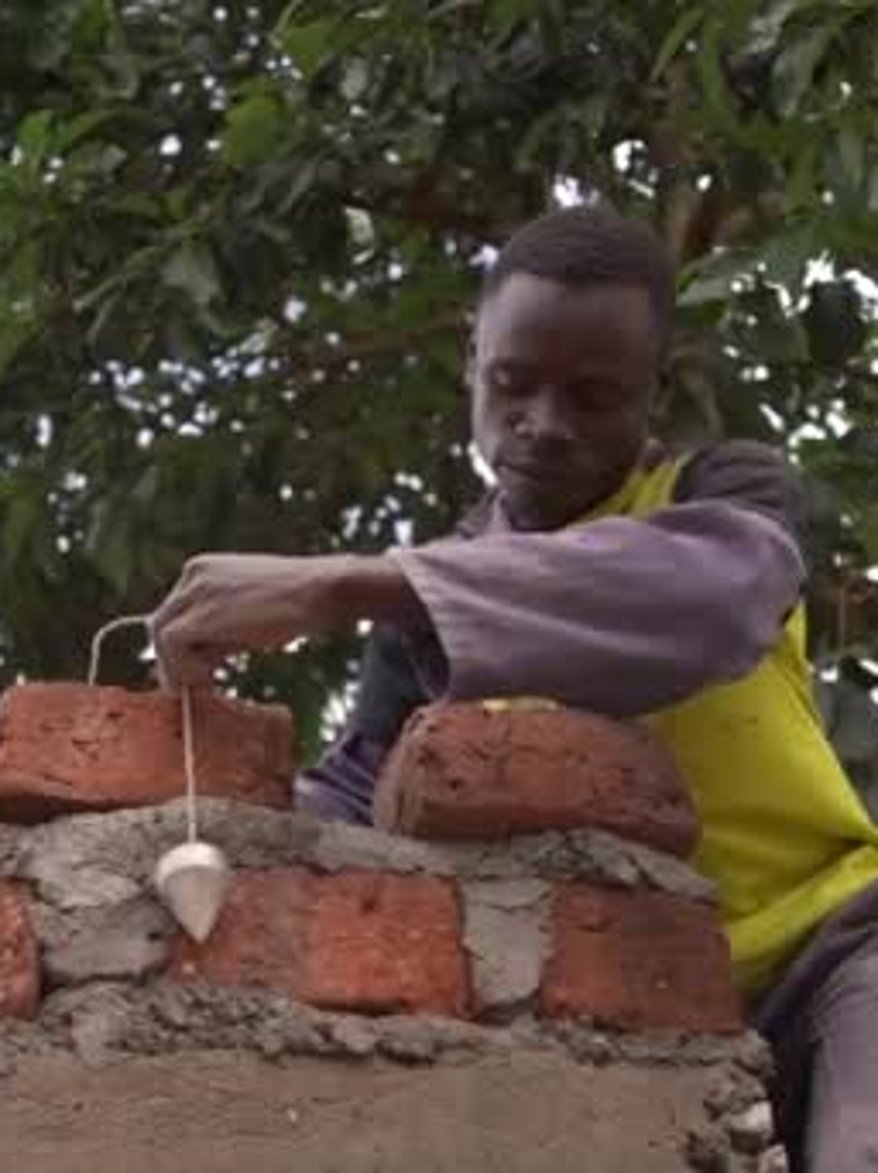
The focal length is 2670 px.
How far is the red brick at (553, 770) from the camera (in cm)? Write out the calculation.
Endpoints: (375, 790), (693, 810)
Actual span: about 23.4 cm
Apparent span = sqrt((693 - 375)^2 + (810 - 790)^2) = 319 px
Distance = focal length * actual span / apparent span = 2670 * 23.4 / 319 = 195.9 cm
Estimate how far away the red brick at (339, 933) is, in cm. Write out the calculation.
Endpoints: (171, 965), (469, 984)
Actual span: about 21.2 cm
Apparent span = sqrt((469 - 171)^2 + (984 - 965)^2) = 299 px
Distance = focal length * actual span / apparent span = 2670 * 21.2 / 299 = 189.3 cm
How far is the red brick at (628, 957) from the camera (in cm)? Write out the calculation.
Endpoints: (539, 997), (739, 999)
Actual span: about 14.4 cm
Apparent span = sqrt((739 - 539)^2 + (999 - 997)^2) = 200 px
Distance = focal length * actual span / apparent span = 2670 * 14.4 / 200 = 192.2 cm
